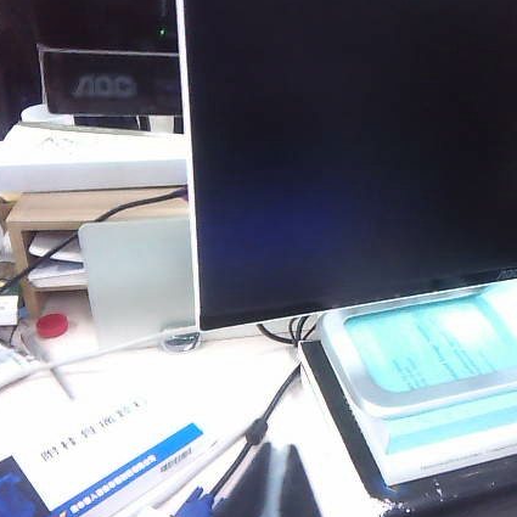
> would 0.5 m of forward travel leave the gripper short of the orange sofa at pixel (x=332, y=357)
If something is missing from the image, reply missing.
missing
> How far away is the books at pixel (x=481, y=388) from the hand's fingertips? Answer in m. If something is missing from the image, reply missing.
0.418
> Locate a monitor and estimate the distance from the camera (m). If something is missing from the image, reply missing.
(x=444, y=118), 0.375 m
